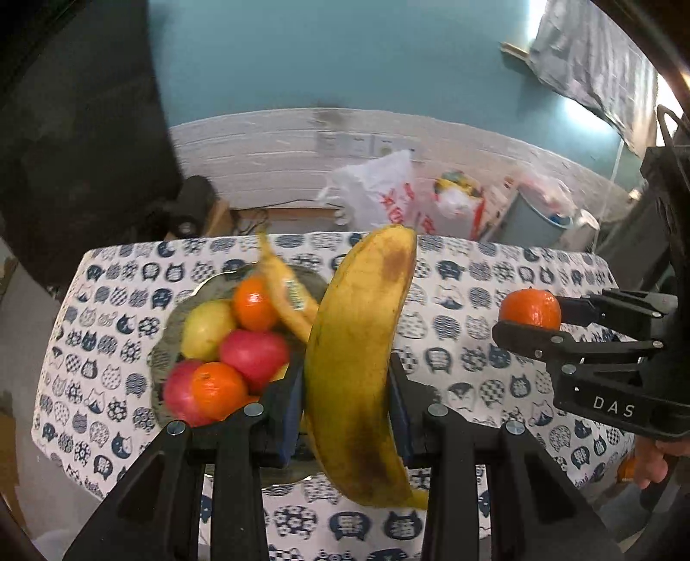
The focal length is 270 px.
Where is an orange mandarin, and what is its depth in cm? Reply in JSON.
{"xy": [217, 391], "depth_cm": 17.9}
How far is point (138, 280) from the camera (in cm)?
33.0
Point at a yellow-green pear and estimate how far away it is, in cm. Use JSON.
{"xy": [207, 330], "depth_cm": 24.4}
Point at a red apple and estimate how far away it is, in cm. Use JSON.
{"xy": [254, 358], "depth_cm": 21.8}
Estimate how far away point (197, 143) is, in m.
0.68
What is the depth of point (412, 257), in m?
0.12
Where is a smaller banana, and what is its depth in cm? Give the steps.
Location: (284, 294)
Opposite edges: (268, 298), (297, 277)
Size in the image = sqrt((297 - 268)^2 + (298 - 277)^2) = 36 px
True size ≈ 3.3 cm
Depth = focal length * true size / size in the image = 270 * 3.3 / 36 = 24.8 cm
